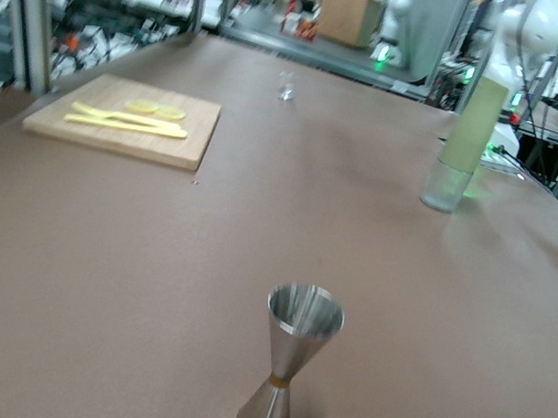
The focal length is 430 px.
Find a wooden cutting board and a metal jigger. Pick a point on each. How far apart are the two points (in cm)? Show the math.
Wooden cutting board: at (107, 93), depth ~ 76.6 cm
Metal jigger: at (306, 317), depth ~ 26.7 cm
Difference across the image ~ 49.9 cm
Depth difference = 76.6 - 26.7 = 49.9 cm
Distance = sqrt(difference across the image**2 + depth difference**2) = sqrt(49.9**2 + 49.9**2) = 70.6 cm
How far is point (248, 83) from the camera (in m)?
1.220
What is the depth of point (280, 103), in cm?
114.1
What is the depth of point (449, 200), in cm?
79.3
